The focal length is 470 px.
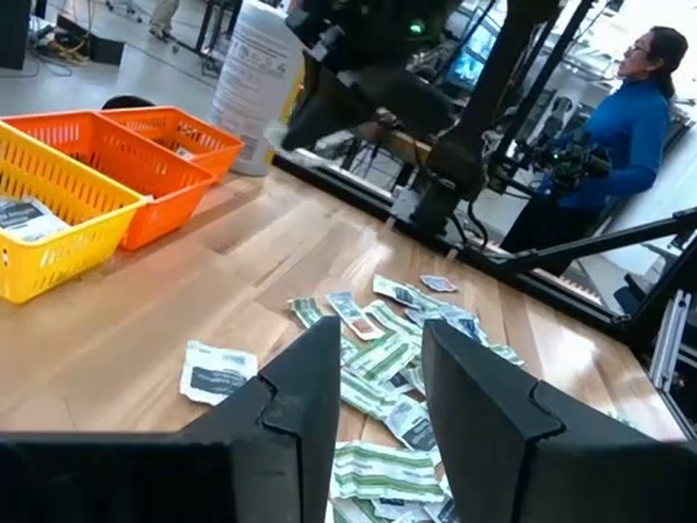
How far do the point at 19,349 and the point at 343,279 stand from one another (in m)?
0.316

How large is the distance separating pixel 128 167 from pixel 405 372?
0.340 m

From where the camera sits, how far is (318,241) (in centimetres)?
58.1

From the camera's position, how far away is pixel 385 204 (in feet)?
2.631

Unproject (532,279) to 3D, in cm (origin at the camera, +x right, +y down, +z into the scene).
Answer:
(29.6, 2.9, 76.1)

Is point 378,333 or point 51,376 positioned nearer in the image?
point 51,376

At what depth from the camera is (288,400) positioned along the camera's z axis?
6.7 centimetres

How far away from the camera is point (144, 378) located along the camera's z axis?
288 mm

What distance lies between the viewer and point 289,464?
5.2 centimetres

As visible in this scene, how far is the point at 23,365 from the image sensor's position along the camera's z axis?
0.854ft

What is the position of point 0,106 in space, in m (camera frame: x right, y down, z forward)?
(-1.981, -0.882, 2.632)

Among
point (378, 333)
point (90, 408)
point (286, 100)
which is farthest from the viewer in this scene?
point (286, 100)

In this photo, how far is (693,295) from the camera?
699 millimetres

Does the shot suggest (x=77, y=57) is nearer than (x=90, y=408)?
No

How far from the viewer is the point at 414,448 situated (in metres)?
0.334

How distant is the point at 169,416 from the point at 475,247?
583 mm

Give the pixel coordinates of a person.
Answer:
(629, 116)

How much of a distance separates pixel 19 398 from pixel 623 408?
58.1 cm
